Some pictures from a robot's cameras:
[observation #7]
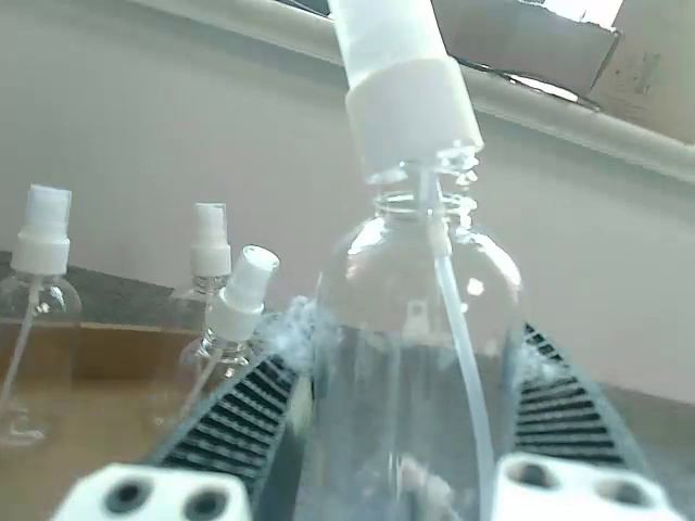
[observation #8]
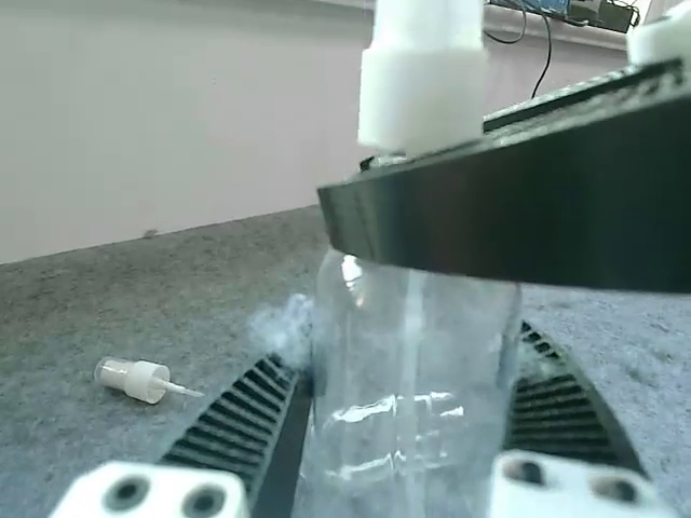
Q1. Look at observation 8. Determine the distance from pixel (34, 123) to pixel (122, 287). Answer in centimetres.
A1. 14.8

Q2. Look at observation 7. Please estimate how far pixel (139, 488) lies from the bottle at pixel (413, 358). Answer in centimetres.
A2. 5.5

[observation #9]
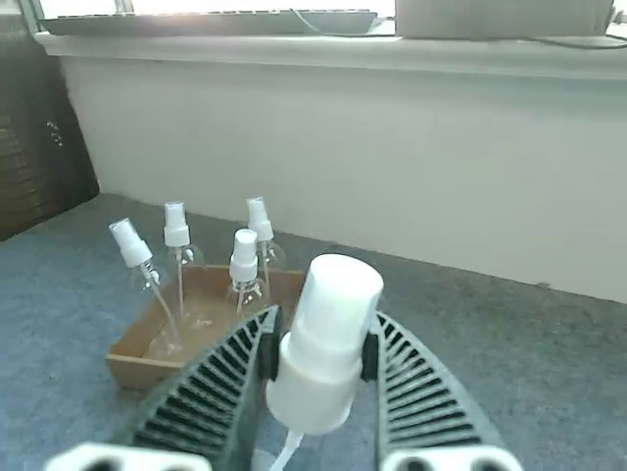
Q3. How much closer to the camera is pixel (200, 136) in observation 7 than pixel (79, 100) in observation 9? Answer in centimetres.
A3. 27.8

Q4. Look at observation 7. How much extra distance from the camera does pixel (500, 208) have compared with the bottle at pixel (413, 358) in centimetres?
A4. 36.9

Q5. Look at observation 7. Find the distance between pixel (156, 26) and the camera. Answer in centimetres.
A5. 38.4

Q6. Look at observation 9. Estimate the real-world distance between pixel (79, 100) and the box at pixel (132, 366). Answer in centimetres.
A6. 50.0

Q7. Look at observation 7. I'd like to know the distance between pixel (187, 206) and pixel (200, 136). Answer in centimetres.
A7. 6.4

